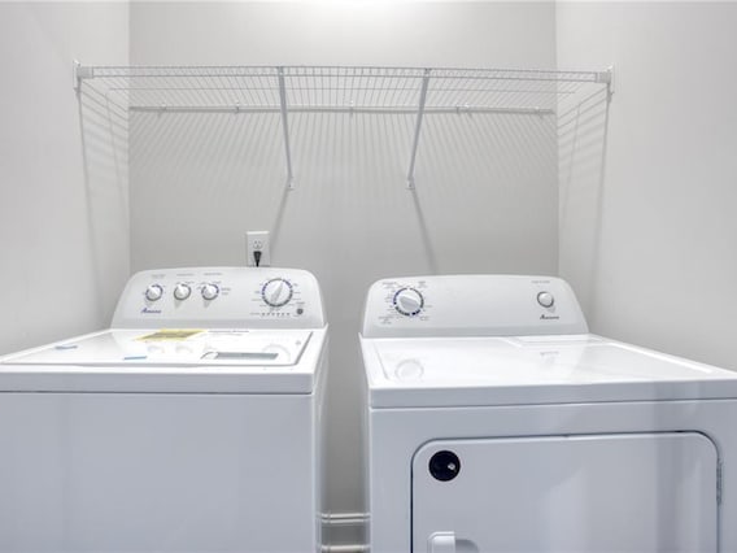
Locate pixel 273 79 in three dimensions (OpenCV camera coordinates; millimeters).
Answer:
(-381, -781, 1642)

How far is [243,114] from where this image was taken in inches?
64.4

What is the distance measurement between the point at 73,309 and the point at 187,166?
0.68m

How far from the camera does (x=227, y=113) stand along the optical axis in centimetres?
163

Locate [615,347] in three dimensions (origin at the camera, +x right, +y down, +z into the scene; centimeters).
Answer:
(65, 19, 113)

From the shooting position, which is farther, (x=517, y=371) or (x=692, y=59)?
(x=692, y=59)

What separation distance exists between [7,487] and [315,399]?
0.56 metres

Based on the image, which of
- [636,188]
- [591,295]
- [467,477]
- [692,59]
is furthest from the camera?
[591,295]

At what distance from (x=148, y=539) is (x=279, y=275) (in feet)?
2.77

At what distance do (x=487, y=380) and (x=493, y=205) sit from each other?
3.65 ft

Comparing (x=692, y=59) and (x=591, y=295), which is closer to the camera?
(x=692, y=59)

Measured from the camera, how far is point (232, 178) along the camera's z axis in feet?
5.36

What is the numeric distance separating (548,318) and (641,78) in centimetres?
76

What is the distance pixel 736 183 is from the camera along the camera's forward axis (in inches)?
37.4

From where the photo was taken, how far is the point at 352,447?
166 centimetres

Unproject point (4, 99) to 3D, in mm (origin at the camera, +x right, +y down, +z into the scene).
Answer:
(-885, -430, 978)

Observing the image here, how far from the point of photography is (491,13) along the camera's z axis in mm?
1705

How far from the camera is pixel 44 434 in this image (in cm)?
71

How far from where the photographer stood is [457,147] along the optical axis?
5.59 feet

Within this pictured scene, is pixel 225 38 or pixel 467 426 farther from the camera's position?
pixel 225 38

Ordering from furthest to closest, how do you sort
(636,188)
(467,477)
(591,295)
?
(591,295) > (636,188) > (467,477)

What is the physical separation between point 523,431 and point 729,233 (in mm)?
694

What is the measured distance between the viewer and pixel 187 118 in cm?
163
